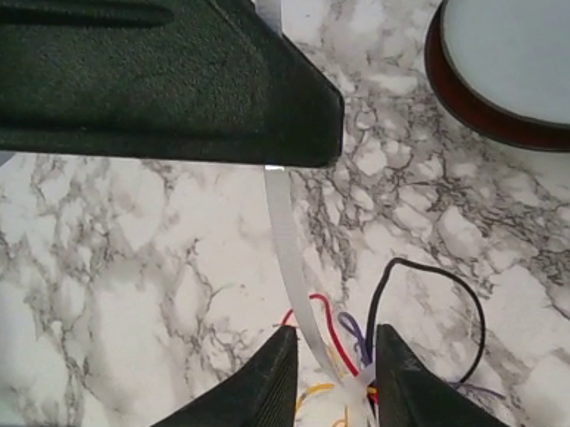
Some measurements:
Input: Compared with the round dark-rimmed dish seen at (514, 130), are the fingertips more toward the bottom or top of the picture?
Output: bottom
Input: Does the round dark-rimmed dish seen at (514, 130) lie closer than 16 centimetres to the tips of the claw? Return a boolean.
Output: false
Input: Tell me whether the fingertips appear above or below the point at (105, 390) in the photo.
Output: above
